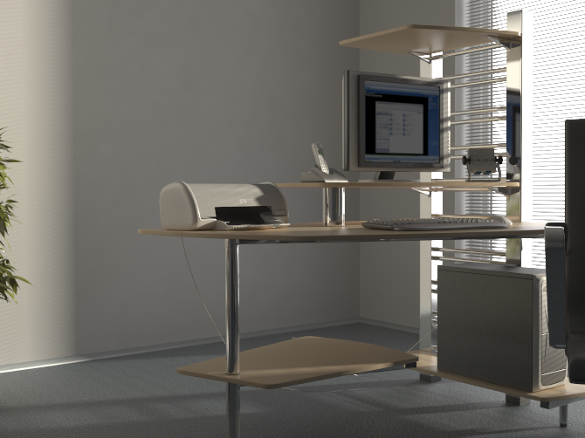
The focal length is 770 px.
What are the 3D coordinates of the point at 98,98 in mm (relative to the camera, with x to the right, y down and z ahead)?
(-999, -622, 3958)

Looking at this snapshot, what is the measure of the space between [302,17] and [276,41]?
0.26 m

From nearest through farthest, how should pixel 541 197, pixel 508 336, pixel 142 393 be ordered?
pixel 508 336
pixel 142 393
pixel 541 197

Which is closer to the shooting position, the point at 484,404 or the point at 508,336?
the point at 508,336

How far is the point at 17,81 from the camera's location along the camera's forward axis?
3.70 meters

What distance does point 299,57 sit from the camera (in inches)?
187

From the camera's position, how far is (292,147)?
473cm

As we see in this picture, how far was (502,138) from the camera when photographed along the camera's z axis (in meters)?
4.24

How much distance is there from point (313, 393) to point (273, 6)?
2.41m

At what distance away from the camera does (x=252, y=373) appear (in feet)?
8.05

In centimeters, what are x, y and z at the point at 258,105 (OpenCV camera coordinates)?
(-20, -67, 457)

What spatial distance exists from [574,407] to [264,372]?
1.37 metres

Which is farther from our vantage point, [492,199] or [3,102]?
[492,199]

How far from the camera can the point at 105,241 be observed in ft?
13.1

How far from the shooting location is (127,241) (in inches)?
161

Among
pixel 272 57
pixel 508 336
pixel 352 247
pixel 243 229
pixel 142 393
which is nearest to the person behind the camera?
pixel 243 229

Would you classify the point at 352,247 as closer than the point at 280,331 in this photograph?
No

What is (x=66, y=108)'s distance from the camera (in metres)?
3.86

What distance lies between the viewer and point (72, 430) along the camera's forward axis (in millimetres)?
2776

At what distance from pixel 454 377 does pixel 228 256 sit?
1.13m

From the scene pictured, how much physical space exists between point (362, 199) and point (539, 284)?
236cm

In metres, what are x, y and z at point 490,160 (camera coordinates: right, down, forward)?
(0.78, -0.23, 3.09)

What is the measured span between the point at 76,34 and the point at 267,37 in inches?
47.0
